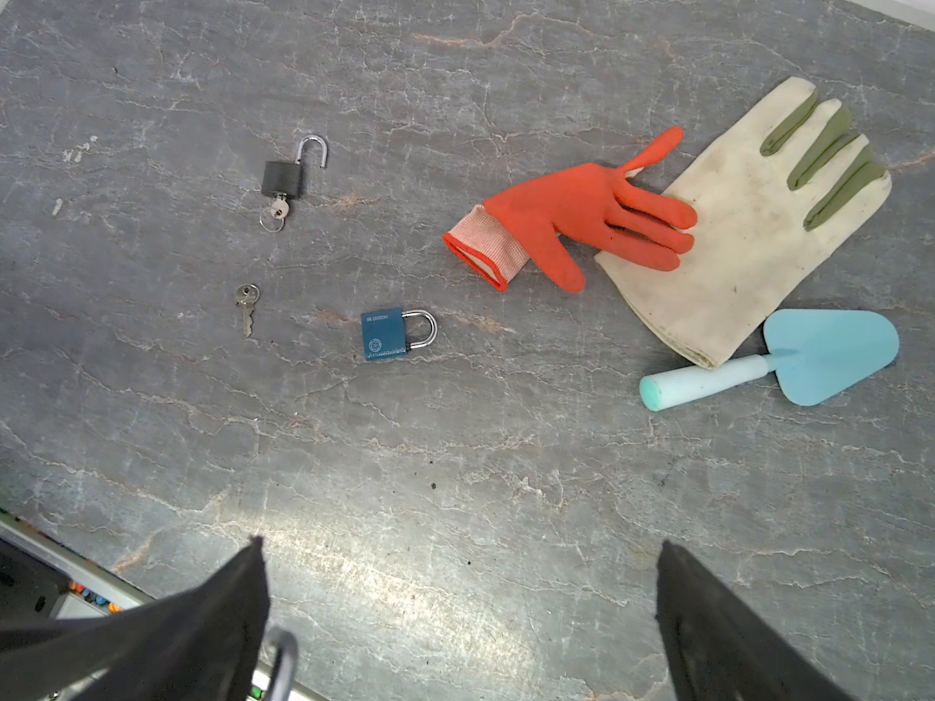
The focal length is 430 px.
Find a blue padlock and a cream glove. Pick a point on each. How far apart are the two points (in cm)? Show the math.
Blue padlock: at (384, 336), depth ≈ 35.5 cm
Cream glove: at (786, 184), depth ≈ 36.8 cm
Gap in the image plane ≈ 36.0 cm
Depth gap = 36.8 - 35.5 = 1.3 cm
Distance = √(gap in the image plane² + depth gap²) = √(36.0² + 1.3²) = 36.0 cm
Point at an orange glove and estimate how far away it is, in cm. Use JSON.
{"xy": [572, 202], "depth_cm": 35.3}
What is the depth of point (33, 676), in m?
0.085
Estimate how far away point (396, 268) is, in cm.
38.0
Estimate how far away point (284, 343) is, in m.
0.372
